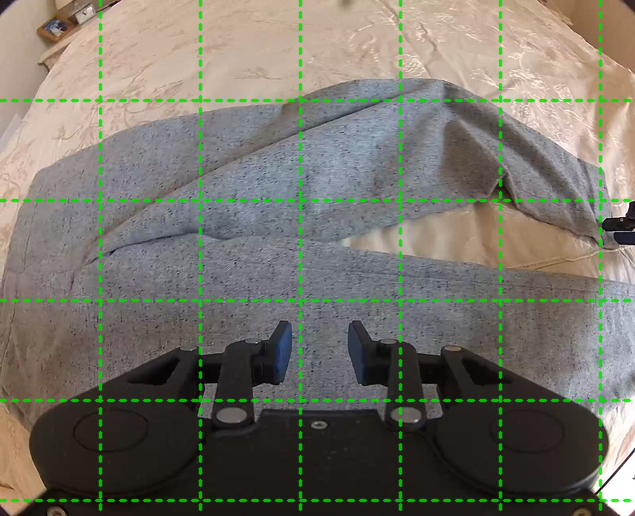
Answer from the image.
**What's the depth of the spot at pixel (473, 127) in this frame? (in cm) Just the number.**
30.3

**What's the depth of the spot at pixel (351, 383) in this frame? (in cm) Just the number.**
20.5

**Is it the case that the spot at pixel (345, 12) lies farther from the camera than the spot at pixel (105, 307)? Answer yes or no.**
Yes.

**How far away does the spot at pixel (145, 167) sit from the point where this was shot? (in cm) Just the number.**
26.6

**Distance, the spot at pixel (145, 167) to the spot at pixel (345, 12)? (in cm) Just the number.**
46.7

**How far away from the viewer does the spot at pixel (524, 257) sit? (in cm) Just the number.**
24.3

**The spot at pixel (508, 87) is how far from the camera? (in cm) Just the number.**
34.5

